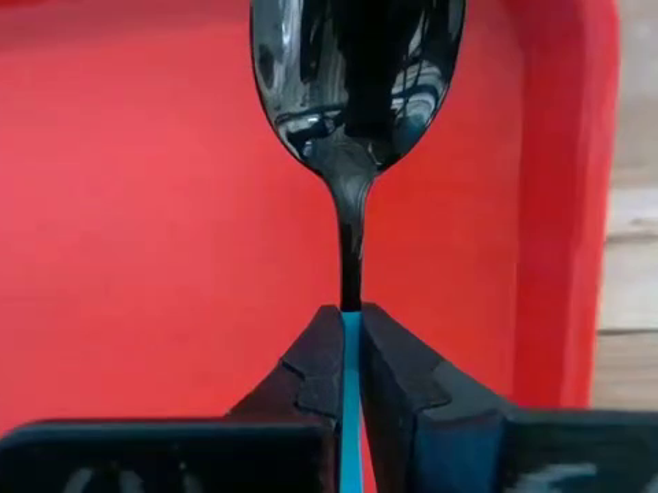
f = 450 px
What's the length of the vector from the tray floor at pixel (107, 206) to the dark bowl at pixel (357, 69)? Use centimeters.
13.9 cm
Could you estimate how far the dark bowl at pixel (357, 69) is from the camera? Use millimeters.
92 mm or so.
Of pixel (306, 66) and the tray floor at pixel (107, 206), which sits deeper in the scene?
That's the tray floor at pixel (107, 206).
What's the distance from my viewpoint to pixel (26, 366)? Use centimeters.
20.9 cm.
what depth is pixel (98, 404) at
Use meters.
Somewhere near 0.211 m.
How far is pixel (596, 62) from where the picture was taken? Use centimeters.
The camera is 13.6 cm from pixel (596, 62).
